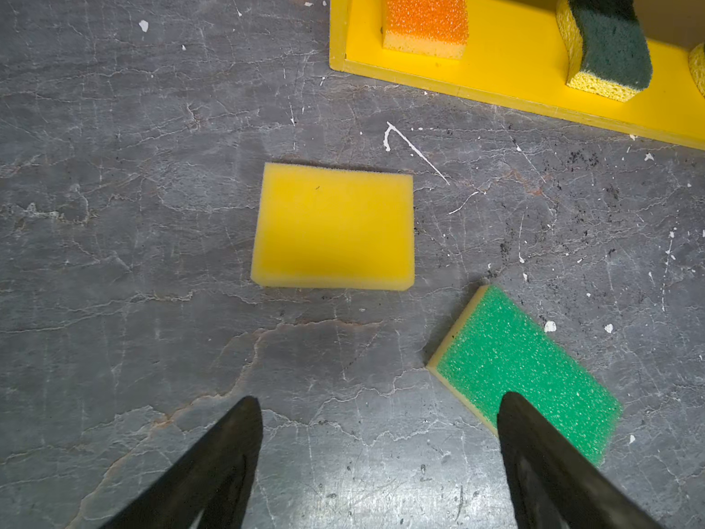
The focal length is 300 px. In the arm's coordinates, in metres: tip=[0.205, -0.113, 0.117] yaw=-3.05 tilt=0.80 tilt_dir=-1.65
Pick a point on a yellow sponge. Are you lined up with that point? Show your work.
Yellow sponge: at (332, 227)
Spot straight below the gripper: (349, 383)
Offset right in the picture ≈ -0.016 m
Offset up in the picture ≈ 0.088 m
Picture right, in the arm's axes = (cos(yaw), sin(yaw)) = (cos(-3.05), sin(-3.05)) = (-0.996, -0.091)
Picture up, in the arm's axes = (-sin(yaw), cos(yaw)) = (0.091, -0.996)
Move = offset right · picture right + offset up · picture up = -0.016 · (-0.996, -0.091) + 0.088 · (0.091, -0.996) = (0.024, -0.086) m
Goal = tip + move = (0.205, -0.113) + (0.024, -0.086) = (0.229, -0.199) m
Length of the move = √(0.024² + (-0.086)²) = 0.089 m
Lined up (within 0.02 m)? 0.089 ≥ 0.02, so no
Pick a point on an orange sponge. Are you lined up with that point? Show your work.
Orange sponge: at (426, 17)
Spot straight below the gripper: (349, 383)
Offset right in the picture ≈ 0.050 m
Offset up in the picture ≈ 0.259 m
Picture right, in the arm's axes = (cos(yaw), sin(yaw)) = (cos(-3.05), sin(-3.05)) = (-0.996, -0.091)
Picture up, in the arm's axes = (-sin(yaw), cos(yaw)) = (0.091, -0.996)
Move = offset right · picture right + offset up · picture up = 0.050 · (-0.996, -0.091) + 0.259 · (0.091, -0.996) = (-0.026, -0.263) m
Goal = tip + move = (0.205, -0.113) + (-0.026, -0.263) = (0.179, -0.376) m
Length of the move = √((-0.026)² + (-0.263)²) = 0.264 m
Lined up (within 0.02 m)? 0.264 ≥ 0.02, so no
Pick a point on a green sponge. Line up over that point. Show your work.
Green sponge: at (526, 366)
Spot straight below the gripper: (349, 383)
Offset right in the picture ≈ 0.114 m
Offset up in the picture ≈ 0.010 m
Picture right, in the arm's axes = (cos(yaw), sin(yaw)) = (cos(-3.05), sin(-3.05)) = (-0.996, -0.091)
Picture up, in the arm's axes = (-sin(yaw), cos(yaw)) = (0.091, -0.996)
Move = offset right · picture right + offset up · picture up = 0.114 · (-0.996, -0.091) + 0.010 · (0.091, -0.996) = (-0.113, -0.020) m
Goal = tip + move = (0.205, -0.113) + (-0.113, -0.020) = (0.092, -0.133) m
Length of the move = √((-0.113)² + (-0.020)²) = 0.115 m
Already lined up (within 0.02 m)? 0.115 ≥ 0.02, so no
